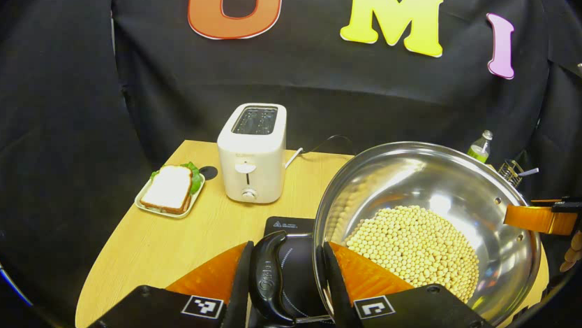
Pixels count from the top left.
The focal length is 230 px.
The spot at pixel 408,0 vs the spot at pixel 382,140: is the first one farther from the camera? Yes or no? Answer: No.
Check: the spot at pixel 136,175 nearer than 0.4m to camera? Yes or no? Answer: No.
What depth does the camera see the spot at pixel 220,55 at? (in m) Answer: 0.539m.
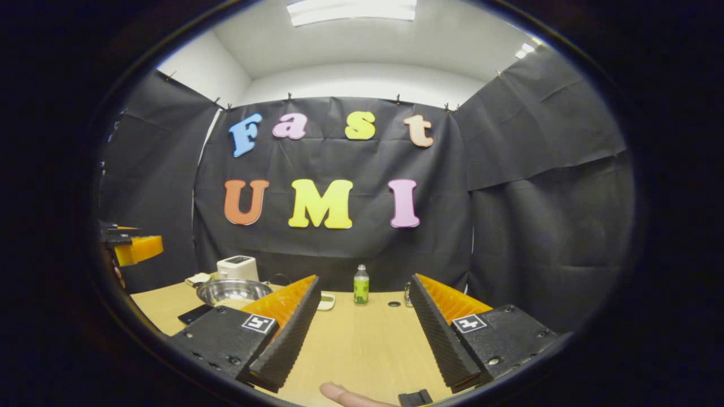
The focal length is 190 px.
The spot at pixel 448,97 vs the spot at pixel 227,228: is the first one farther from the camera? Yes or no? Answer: Yes.
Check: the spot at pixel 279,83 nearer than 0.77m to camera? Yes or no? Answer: No.
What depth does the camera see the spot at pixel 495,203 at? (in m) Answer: 0.772m.
